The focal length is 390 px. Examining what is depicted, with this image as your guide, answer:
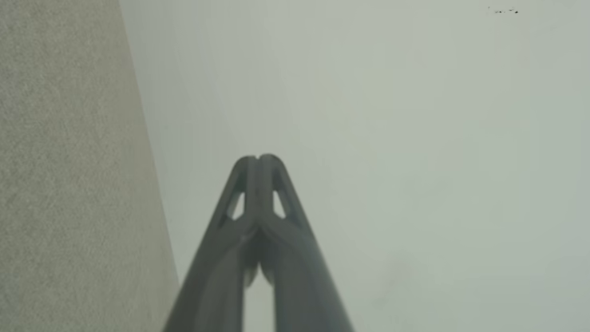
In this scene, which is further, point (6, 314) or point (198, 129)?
point (198, 129)

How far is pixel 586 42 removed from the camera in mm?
594

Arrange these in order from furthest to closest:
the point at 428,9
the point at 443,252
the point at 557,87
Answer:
the point at 443,252 > the point at 557,87 > the point at 428,9

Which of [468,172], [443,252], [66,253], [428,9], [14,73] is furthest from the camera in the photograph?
[443,252]

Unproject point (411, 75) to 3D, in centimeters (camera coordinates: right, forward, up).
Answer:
(18.5, 63.0, 14.5)

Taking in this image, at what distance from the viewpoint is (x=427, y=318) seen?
3.281ft

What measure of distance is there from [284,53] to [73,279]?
1.488 ft

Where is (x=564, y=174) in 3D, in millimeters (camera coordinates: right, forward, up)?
(492, 735, -15)

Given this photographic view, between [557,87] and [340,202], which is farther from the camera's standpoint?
[340,202]

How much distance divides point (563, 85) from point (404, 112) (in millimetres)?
253

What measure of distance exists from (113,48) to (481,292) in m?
0.924

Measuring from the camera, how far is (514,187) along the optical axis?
76.0 cm

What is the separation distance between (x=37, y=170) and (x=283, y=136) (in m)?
0.514

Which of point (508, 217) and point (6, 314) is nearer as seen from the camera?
point (6, 314)

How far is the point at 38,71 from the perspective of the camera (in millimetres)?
198

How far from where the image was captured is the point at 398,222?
0.829m

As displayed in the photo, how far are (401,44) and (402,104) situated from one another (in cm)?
10.7

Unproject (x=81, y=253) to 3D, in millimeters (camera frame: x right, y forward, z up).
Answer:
(-139, 248, -57)

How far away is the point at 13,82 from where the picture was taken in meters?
0.179

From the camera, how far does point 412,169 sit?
74.6 cm

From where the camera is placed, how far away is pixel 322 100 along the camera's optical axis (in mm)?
654

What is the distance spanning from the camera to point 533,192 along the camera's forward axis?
76.7 cm

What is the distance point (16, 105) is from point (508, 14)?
624 millimetres
